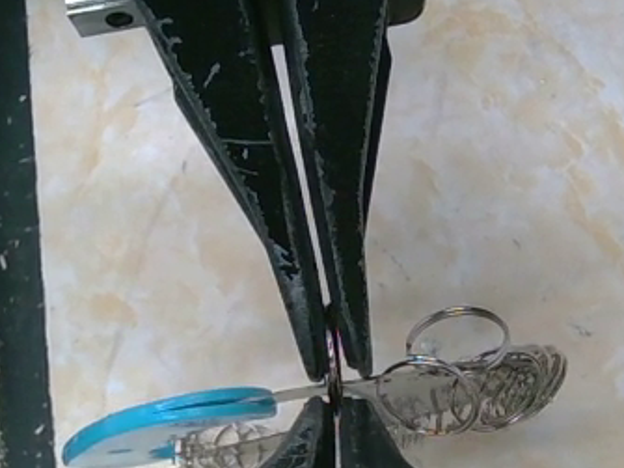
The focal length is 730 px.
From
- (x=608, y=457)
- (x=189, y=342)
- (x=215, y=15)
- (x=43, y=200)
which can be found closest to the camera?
(x=215, y=15)

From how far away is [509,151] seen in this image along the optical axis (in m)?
0.337

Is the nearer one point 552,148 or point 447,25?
point 552,148

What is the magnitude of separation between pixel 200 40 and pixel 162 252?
229 mm

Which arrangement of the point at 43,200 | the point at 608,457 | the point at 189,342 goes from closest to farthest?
the point at 608,457
the point at 189,342
the point at 43,200

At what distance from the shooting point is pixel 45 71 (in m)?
0.379

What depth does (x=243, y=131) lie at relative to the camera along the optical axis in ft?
0.406

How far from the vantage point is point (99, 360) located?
32.0cm

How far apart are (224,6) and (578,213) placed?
0.249 metres

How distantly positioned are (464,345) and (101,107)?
0.681 ft

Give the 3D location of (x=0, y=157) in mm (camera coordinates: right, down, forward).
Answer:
(-154, -37, 378)

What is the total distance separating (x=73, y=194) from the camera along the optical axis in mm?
352

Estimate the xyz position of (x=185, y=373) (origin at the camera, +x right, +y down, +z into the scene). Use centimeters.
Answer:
(-5.4, 6.0, 31.4)

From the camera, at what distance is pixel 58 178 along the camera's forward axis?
356 millimetres

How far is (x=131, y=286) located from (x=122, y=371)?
39mm

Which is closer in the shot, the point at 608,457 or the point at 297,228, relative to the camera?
the point at 297,228

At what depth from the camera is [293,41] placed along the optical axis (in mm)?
120

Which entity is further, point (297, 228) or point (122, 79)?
point (122, 79)

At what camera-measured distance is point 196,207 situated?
34.2cm

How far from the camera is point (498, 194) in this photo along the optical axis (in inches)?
12.98

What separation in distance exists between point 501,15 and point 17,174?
25.0 cm

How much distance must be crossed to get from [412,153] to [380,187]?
0.073 feet

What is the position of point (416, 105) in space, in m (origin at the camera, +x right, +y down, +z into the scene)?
(0.050, -0.060, 0.350)
